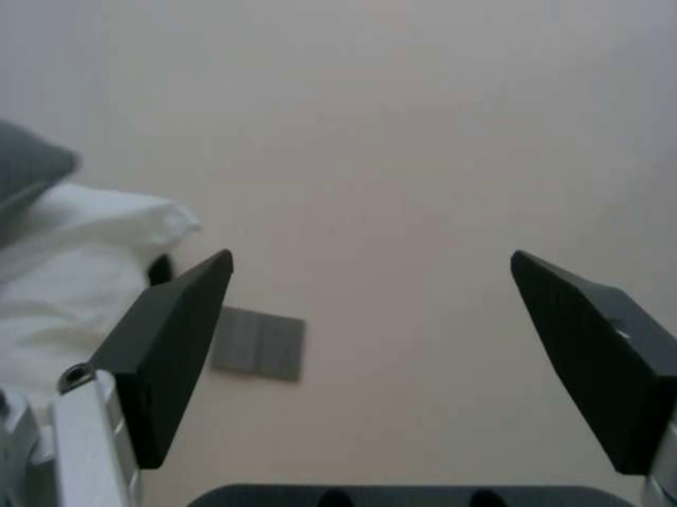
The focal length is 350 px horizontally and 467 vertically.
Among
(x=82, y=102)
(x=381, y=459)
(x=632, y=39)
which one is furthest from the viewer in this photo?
(x=632, y=39)

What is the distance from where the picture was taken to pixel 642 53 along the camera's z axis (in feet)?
2.835

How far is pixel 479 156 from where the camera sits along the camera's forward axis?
0.775 metres

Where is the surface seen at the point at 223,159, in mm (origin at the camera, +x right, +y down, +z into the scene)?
(-244, -149, 727)

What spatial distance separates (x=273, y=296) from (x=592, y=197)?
2.379 feet

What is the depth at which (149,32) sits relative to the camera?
2.520 feet

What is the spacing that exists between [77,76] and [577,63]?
45.76 inches

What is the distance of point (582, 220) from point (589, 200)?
0.043 metres

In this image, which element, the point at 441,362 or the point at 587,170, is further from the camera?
the point at 587,170

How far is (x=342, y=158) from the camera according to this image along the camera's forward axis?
74.8 cm

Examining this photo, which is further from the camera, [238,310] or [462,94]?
[462,94]

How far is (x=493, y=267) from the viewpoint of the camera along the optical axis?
2.366 ft

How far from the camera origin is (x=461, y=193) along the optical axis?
0.752 m

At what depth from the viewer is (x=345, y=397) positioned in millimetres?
638

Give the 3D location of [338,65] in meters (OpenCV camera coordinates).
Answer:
(0.000, -0.325, 0.795)

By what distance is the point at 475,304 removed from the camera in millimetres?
701

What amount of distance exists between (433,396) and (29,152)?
0.676 m

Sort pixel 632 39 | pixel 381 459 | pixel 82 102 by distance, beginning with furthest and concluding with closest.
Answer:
pixel 632 39 > pixel 82 102 > pixel 381 459

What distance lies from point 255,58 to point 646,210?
3.033 feet

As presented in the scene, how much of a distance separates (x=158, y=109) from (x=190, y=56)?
11.7 cm

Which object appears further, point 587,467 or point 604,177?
point 604,177

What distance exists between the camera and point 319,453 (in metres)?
0.610

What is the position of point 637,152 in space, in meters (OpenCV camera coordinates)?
(0.707, -0.179, 0.806)
